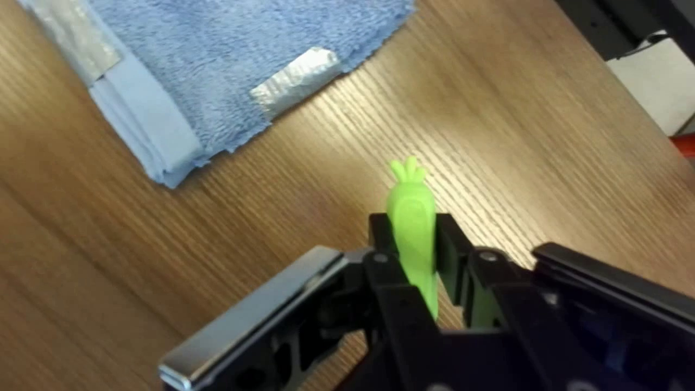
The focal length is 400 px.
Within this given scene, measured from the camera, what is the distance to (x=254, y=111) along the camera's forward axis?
0.208 metres

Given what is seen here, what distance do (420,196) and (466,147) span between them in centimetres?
9.7

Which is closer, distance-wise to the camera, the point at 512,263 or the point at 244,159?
the point at 512,263

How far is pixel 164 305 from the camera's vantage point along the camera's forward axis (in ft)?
0.746

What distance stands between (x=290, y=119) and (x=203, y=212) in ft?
0.241

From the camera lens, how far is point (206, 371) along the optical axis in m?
0.082

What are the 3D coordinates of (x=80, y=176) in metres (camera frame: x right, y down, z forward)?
(-0.150, -0.011, 0.222)

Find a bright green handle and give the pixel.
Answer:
(414, 218)

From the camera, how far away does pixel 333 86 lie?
0.773ft

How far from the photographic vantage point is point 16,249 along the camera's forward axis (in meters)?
0.219

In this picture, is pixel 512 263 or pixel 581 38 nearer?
pixel 512 263

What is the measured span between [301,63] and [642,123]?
0.725 ft

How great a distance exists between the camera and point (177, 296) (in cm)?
22.8

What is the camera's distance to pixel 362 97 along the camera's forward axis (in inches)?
9.38

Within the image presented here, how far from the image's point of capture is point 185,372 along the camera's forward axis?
0.266 ft

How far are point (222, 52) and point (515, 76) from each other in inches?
6.85

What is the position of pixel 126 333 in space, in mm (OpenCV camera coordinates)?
(-126, 78, 226)

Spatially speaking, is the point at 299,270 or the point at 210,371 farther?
the point at 299,270
